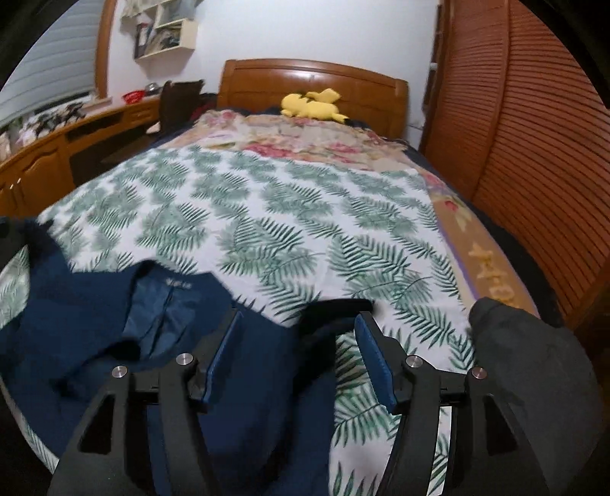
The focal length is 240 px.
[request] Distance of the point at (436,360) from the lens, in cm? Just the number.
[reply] 24.7
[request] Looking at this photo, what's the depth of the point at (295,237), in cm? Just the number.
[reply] 43.7
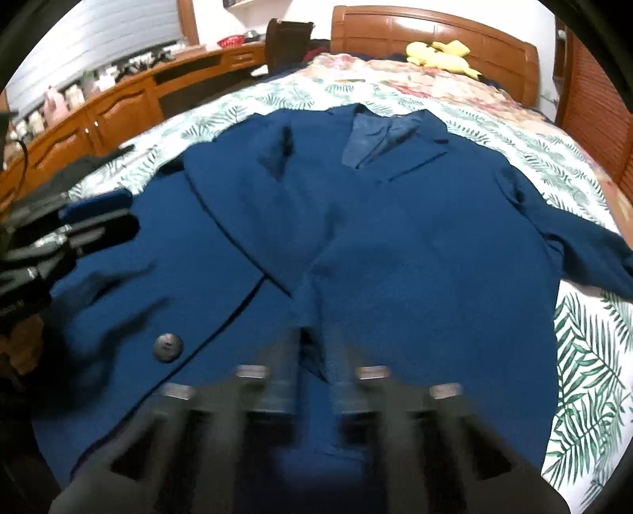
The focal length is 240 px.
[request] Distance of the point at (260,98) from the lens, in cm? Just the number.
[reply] 48.7
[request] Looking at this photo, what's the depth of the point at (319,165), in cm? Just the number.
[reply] 24.9
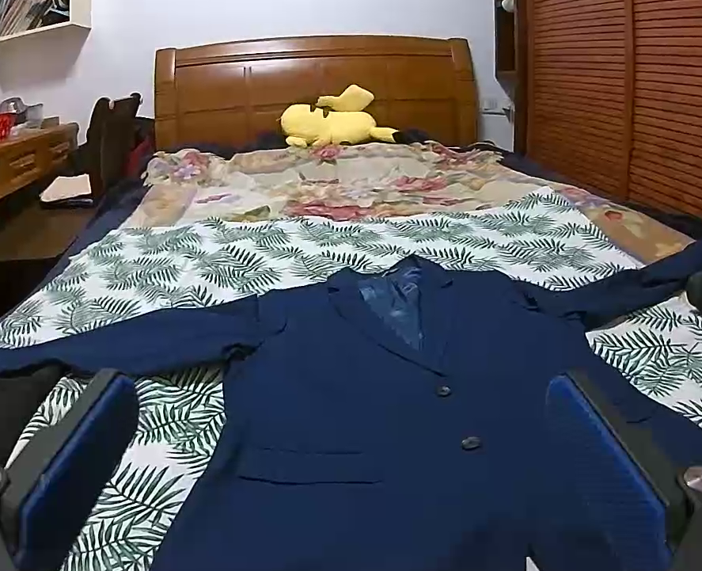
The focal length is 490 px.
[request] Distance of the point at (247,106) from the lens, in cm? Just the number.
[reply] 194.5
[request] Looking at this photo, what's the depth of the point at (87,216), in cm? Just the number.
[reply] 144.1
